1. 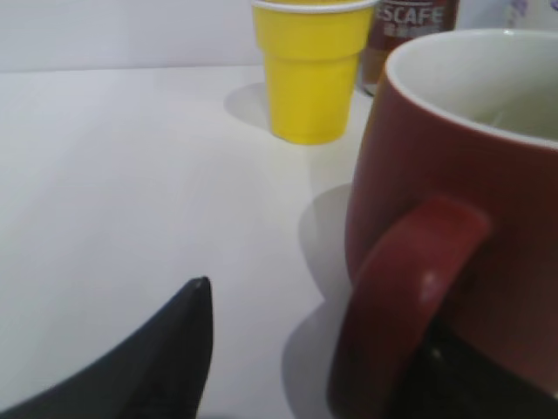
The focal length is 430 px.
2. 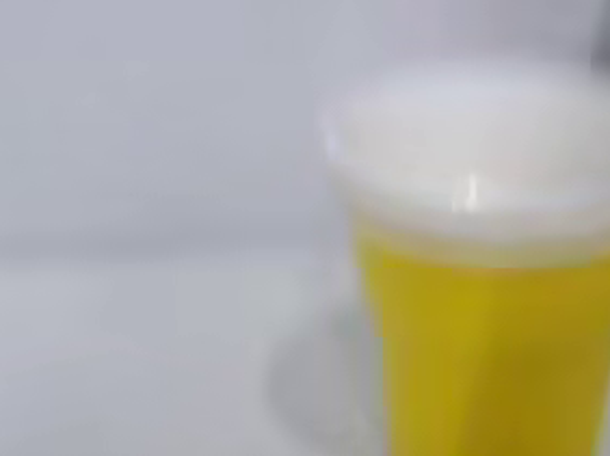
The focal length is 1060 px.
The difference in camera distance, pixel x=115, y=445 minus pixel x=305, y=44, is -2.1 in.
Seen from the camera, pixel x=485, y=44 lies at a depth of 12.5 in.
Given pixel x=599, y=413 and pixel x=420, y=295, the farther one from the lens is pixel x=599, y=413.
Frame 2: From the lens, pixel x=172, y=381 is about 11.3 in away.
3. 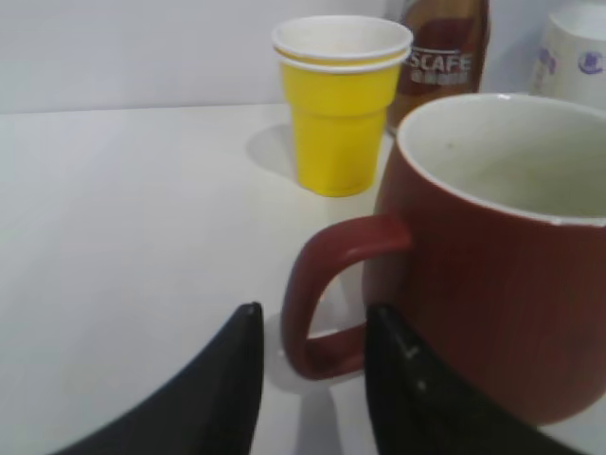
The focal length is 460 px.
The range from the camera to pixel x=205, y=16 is 13.1 in.
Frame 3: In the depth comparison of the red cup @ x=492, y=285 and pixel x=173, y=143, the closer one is the red cup @ x=492, y=285.
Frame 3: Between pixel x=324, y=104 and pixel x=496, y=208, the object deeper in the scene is pixel x=324, y=104.
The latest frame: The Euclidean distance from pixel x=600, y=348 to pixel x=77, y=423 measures 6.3 in.
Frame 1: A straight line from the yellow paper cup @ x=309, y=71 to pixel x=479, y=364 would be 6.7 in long.
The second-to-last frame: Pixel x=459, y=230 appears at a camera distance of 7.0 in.
